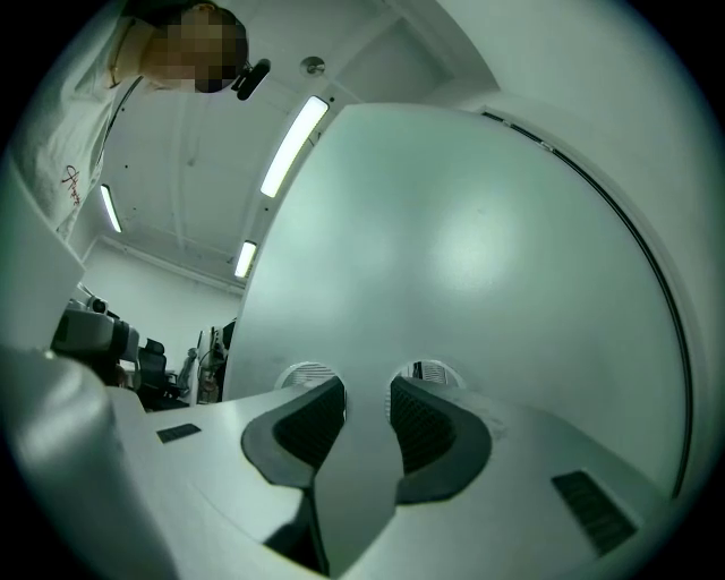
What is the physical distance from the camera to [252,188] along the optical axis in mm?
2280

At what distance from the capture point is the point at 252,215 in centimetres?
273.3

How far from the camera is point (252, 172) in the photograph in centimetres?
205.4

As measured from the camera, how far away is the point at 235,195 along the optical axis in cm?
233.0
